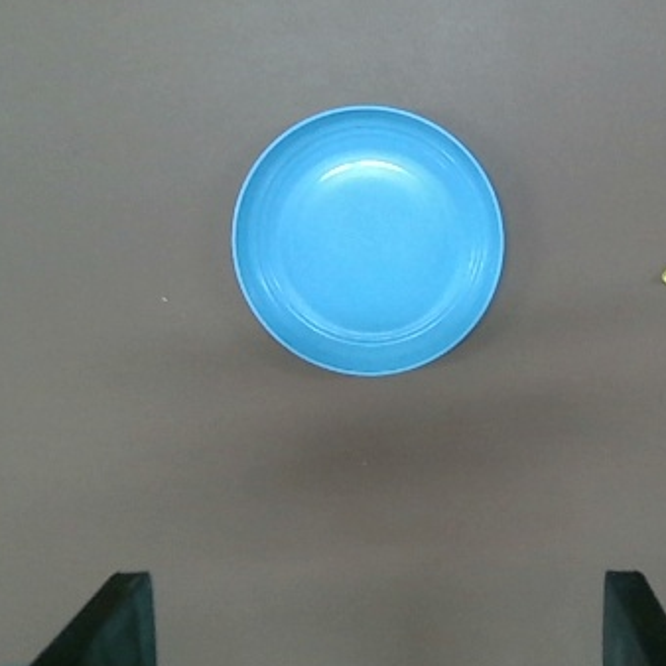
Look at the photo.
[request] Which side would I find the blue plate at (369,221) on relative to my fingers, left or right? Tell me briefly.
[reply] Hmm, left.
[request] Based on the wrist camera image, which vertical direction must the end effector shift to point directly at the blue plate at (369,221)? Answer in a sentence.
[reply] That's a move up.
[request] How far away does the blue plate at (369,221) sit from the point where this was shot? Answer in a sentence.
[reply] The depth is 57.0 cm.
